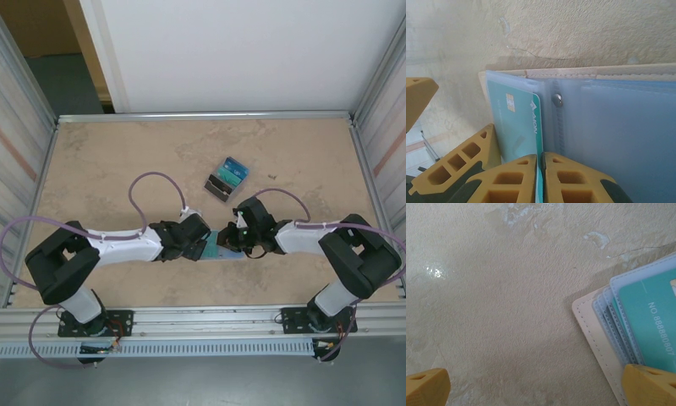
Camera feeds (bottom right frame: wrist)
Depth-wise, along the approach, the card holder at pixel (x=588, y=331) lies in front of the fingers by 0.019m.
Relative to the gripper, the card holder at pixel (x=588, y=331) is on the right.
